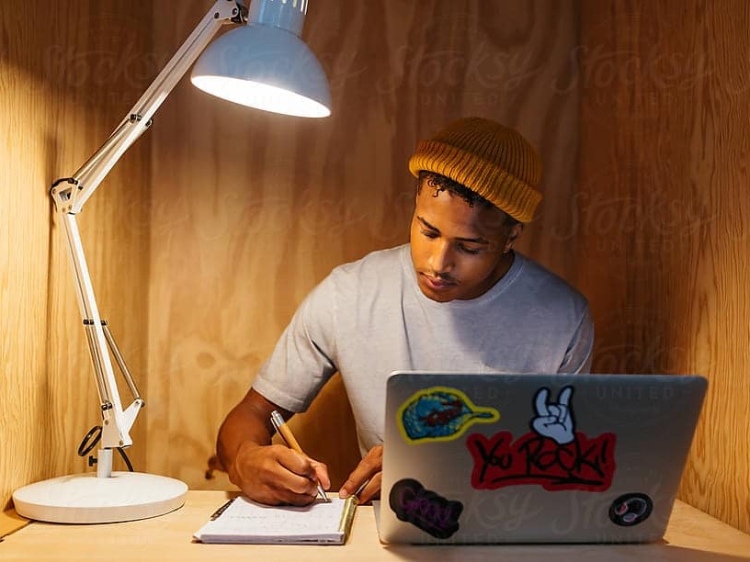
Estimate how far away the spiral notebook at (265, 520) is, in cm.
121.1
